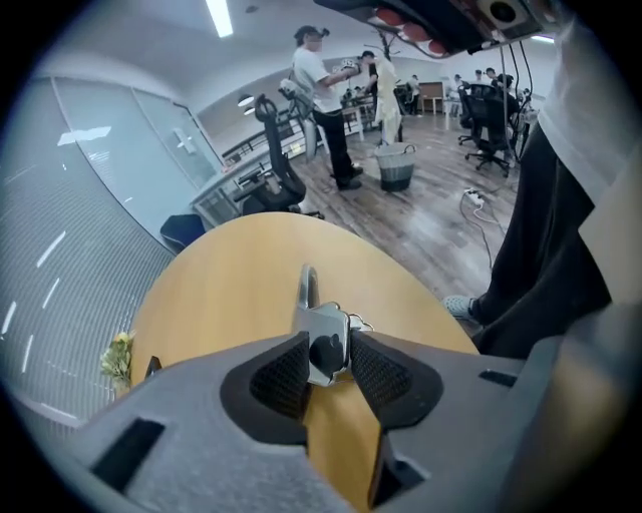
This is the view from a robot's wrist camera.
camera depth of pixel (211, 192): 122.3 centimeters
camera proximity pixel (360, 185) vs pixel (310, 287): pixel (310, 287)
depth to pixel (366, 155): 223.9 centimeters
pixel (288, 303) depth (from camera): 16.7 centimeters
